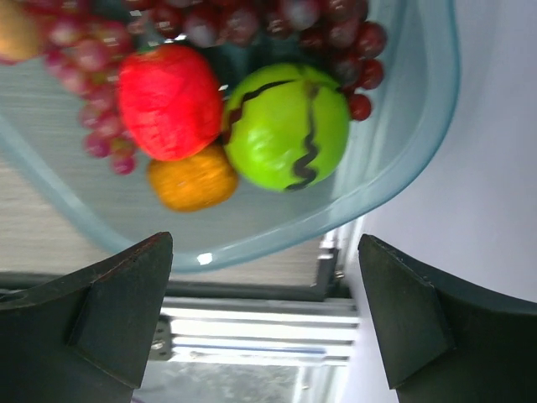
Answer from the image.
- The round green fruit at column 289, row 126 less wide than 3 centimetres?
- no
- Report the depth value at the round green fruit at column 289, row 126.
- approximately 0.180 metres
